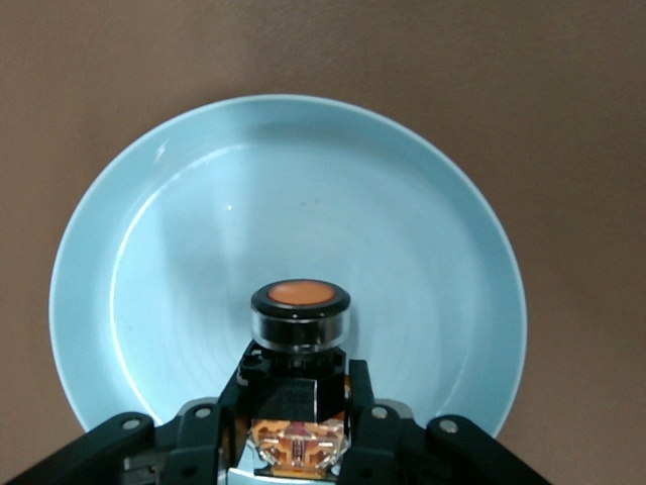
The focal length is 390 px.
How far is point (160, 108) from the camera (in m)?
0.154
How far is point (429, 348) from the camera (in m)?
0.164
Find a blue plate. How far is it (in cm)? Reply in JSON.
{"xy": [245, 194], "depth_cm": 15.3}
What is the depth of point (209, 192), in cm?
15.3
